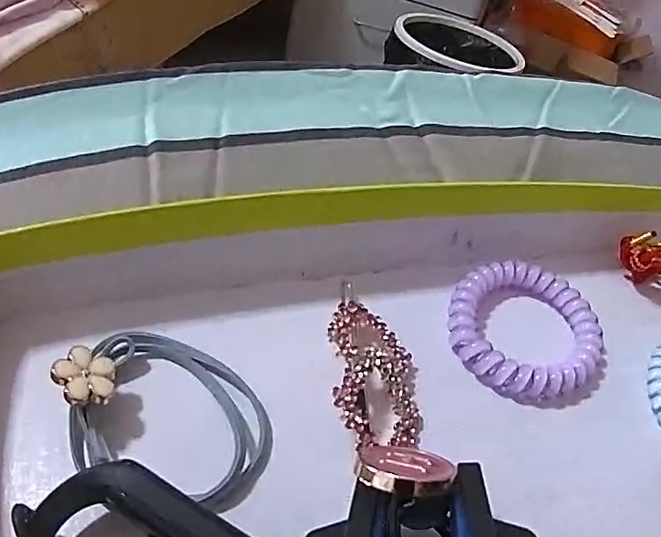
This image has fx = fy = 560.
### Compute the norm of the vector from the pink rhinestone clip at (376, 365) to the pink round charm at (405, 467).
About 0.04 meters

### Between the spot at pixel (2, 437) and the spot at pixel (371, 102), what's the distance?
About 0.20 meters

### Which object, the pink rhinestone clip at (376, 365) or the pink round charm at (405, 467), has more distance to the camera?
The pink rhinestone clip

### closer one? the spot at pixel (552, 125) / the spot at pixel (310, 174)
The spot at pixel (310, 174)

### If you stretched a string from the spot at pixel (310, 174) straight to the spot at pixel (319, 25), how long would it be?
About 1.05 meters

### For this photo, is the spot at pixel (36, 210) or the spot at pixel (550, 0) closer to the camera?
The spot at pixel (36, 210)

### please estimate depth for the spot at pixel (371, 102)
About 0.25 meters

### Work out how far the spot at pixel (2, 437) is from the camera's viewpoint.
About 0.13 meters

